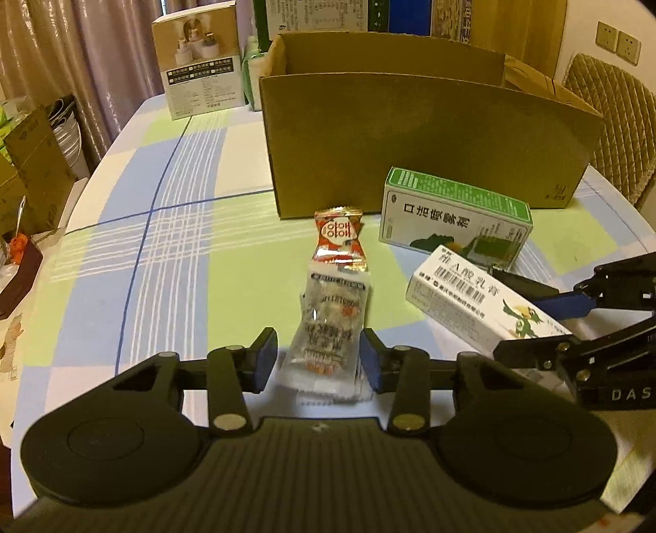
The depth at the spot at (78, 260) is 0.25 m.
The depth at the spot at (465, 335) is 0.18 m.
The depth at the spot at (504, 78) is 0.34 m.
